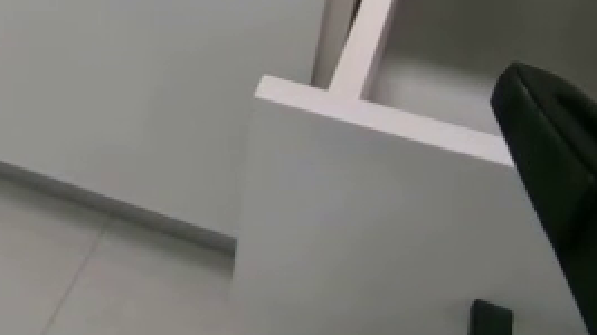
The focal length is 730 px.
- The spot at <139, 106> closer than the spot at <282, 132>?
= No
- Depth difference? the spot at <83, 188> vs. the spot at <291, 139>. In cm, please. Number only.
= 50.6
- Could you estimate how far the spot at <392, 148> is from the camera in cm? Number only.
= 33.5
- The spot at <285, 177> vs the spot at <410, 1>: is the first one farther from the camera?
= No
